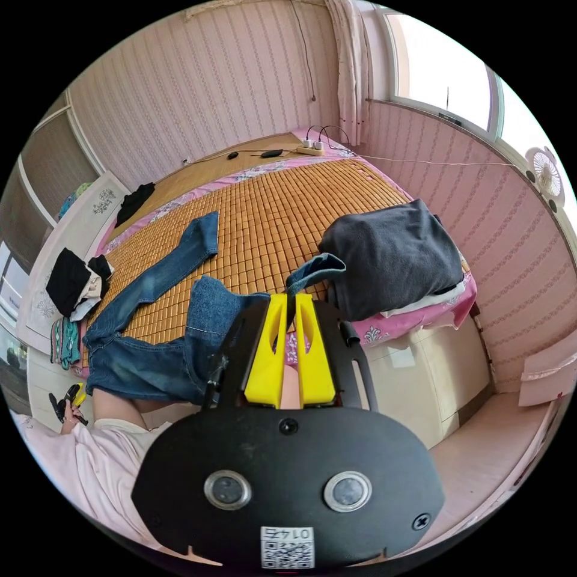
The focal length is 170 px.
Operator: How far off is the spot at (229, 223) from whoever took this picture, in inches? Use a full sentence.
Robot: From the viewpoint of this photo, the spot at (229, 223) is 23.0 inches away.
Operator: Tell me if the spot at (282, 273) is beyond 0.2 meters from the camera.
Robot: Yep.
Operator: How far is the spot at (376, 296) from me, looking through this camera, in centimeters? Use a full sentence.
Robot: Looking through the camera, the spot at (376, 296) is about 29.4 centimeters away.
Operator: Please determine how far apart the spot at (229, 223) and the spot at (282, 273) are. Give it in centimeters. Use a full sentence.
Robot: The direct distance between the spot at (229, 223) and the spot at (282, 273) works out to 33.3 centimeters.
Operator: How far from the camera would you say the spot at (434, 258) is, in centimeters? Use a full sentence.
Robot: The depth of the spot at (434, 258) is 25.5 centimeters.
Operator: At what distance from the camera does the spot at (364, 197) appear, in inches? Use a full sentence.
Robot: The range from the camera to the spot at (364, 197) is 21.6 inches.
